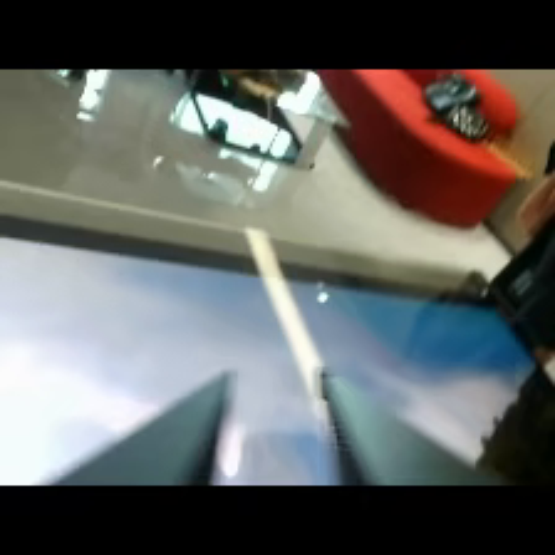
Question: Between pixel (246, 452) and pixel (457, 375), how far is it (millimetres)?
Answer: Somewhere around 408 millimetres.

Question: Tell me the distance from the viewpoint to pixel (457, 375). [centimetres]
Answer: Close to 89.7 centimetres.

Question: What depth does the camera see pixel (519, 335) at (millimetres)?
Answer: About 1066 millimetres.

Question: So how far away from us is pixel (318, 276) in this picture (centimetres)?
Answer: It's 95.7 centimetres away.

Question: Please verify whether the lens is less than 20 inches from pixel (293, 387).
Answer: No

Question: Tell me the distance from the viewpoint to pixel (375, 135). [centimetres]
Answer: It's about 293.8 centimetres away.

